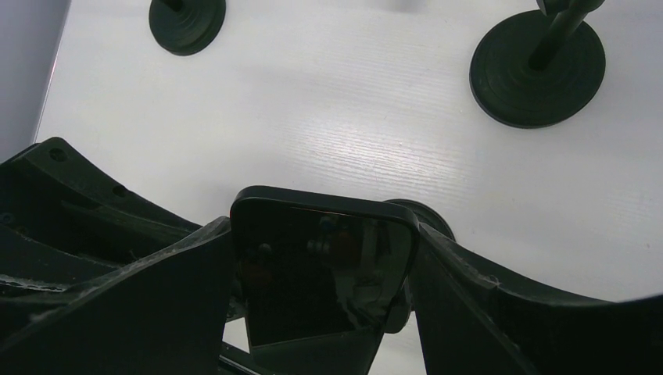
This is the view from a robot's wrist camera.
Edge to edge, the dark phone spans 70 mm.
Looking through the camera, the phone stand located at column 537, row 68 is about 303 mm away.
